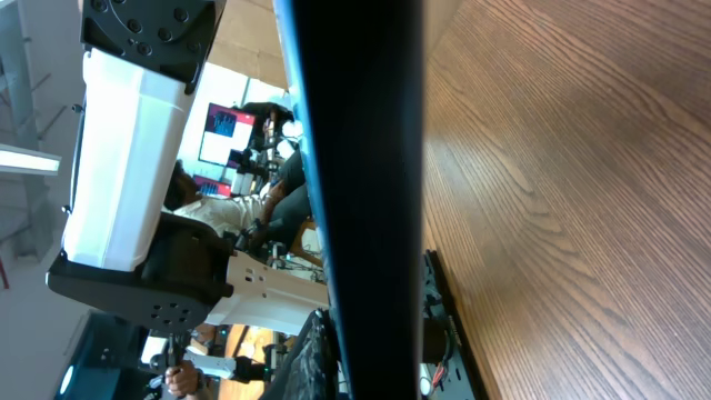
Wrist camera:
For the surface at 29,187 versus the surface at 302,236, closer to the camera is the surface at 302,236.
The range from the camera to the surface at 673,118 is 34 centimetres.
By my estimate, the surface at 236,230 is 189 centimetres from the camera.
From where the picture was taken, the surface at 483,228 is about 53 centimetres away.
Measured from the camera, the surface at 250,237 is 183 centimetres away.
